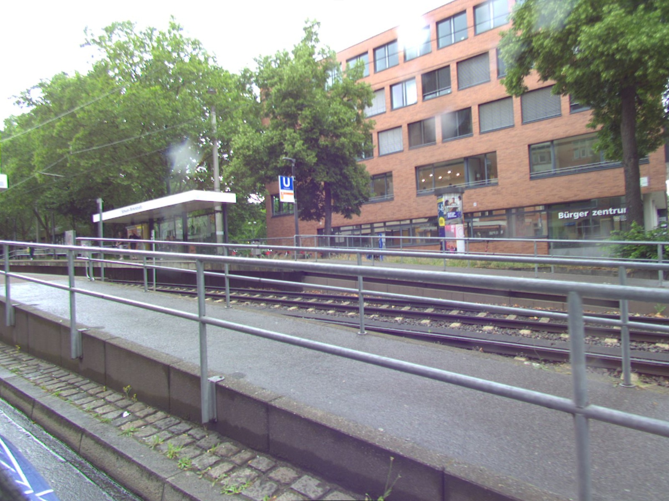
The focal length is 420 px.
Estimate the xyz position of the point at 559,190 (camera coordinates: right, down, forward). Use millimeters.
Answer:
(13496, -3509, 24745)

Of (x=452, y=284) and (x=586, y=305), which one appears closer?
(x=586, y=305)

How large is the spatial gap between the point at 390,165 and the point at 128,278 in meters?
19.7

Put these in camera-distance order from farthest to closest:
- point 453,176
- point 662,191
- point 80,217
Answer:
point 80,217 → point 453,176 → point 662,191

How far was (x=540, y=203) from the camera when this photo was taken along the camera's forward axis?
2544cm

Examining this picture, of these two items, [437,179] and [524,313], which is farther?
[437,179]

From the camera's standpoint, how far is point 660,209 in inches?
1397

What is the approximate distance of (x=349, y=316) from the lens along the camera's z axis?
973cm

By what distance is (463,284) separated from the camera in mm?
11006

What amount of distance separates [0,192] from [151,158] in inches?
643

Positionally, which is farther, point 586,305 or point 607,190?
point 607,190

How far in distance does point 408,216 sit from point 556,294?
21918mm

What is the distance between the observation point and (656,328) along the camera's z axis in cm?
756

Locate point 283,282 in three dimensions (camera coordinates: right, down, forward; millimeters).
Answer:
(-1925, 1178, 15799)

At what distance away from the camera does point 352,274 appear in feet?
43.7

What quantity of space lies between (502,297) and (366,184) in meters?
18.1

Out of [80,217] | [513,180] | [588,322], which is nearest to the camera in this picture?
[588,322]

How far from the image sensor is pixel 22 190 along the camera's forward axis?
35945 millimetres

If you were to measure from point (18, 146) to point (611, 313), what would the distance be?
4231 centimetres

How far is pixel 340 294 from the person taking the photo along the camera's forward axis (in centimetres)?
1365

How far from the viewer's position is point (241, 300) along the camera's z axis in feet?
42.0

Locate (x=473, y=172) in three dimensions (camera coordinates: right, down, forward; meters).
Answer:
(10.37, -5.66, 30.82)

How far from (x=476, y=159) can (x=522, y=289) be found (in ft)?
70.8
